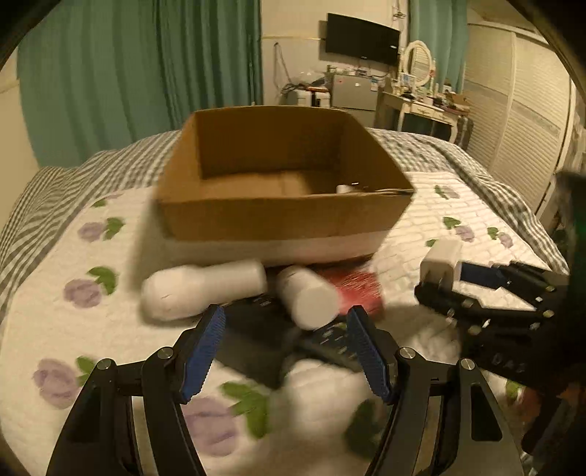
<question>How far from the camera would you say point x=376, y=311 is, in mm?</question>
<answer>196 millimeters</answer>
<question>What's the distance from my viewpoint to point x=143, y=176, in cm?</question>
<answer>31.4 centimeters</answer>
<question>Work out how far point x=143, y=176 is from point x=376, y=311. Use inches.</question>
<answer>15.5 inches</answer>
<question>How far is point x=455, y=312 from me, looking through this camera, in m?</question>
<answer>0.105 meters</answer>
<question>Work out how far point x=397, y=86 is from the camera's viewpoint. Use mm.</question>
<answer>1453 millimeters</answer>
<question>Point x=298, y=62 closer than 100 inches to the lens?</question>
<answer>Yes</answer>
